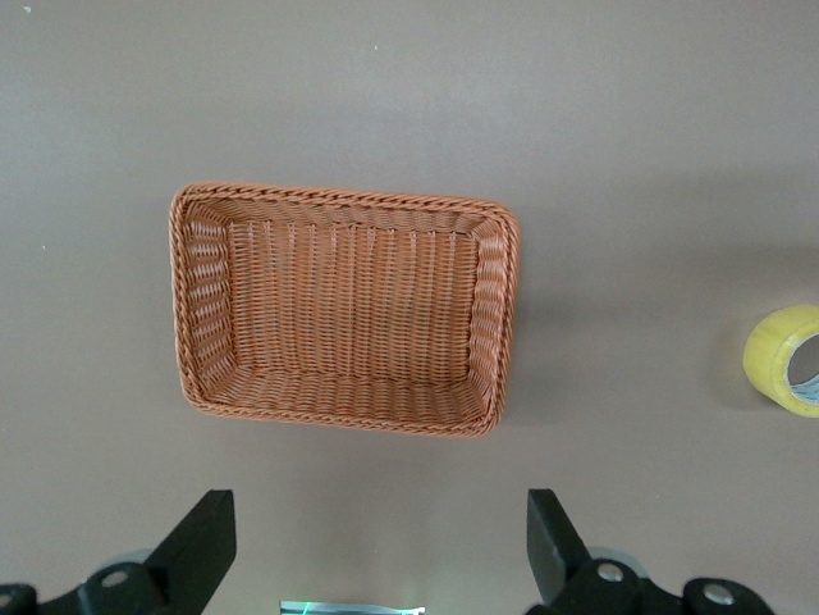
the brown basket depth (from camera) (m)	0.45
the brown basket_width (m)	0.24
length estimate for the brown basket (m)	0.33
